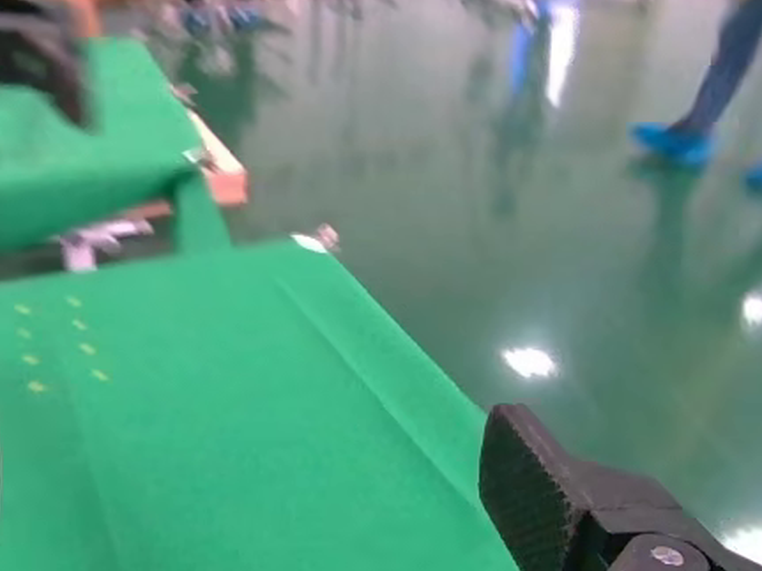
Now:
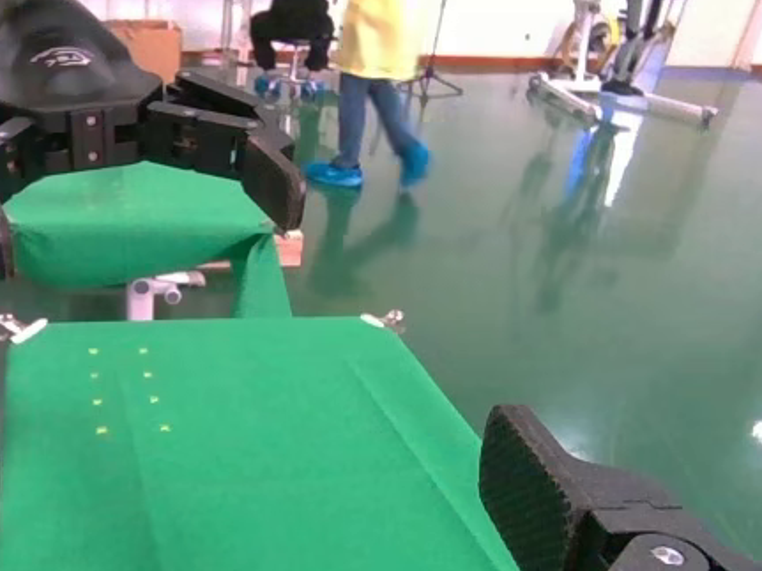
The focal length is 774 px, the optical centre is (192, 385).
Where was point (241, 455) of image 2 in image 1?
[181, 395]
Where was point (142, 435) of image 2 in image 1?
[78, 388]
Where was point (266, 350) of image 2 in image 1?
[200, 287]
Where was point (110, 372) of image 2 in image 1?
[42, 328]
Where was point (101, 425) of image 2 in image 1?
[37, 382]
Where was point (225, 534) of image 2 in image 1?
[169, 476]
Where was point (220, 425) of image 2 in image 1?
[157, 367]
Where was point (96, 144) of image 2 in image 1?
out of view
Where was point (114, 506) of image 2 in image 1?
[54, 463]
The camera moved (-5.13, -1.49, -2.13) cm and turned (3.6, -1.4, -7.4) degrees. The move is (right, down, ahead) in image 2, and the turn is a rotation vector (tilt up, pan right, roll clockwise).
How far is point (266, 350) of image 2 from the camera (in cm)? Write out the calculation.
Match in image 1: (200, 287)
Lens distortion: small
Without the rotation = (200, 287) rotated by (-3.6, 1.4, 7.4) degrees = (228, 339)
Shift in x = 228 - 266 = -38 px
Pixels from centre = 228 - 192 = 36 px
Depth = (focal length · move right - pixels from centre · move ahead) / shift = (774 · (-5.13) - 36 · (-2.13)) / (-38) = (-3970.62 - (-76.68)) / (-38) = -3893.94 / (-38) = 102.5 cm
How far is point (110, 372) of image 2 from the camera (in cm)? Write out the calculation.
Match in image 1: (42, 328)
Lens distortion: small
Without the rotation = (42, 328) rotated by (-3.6, 1.4, 7.4) degrees = (67, 359)
Shift in x = 67 - 110 = -43 px
Pixels from centre = 67 - 192 = -125 px
Depth = (focal length · move right - pixels from centre · move ahead) / shift = (774 · (-5.13) - (-125) · (-2.13)) / (-43) = (-3970.62 - 266.25) / (-43) = -4236.87 / (-43) = 98.5 cm
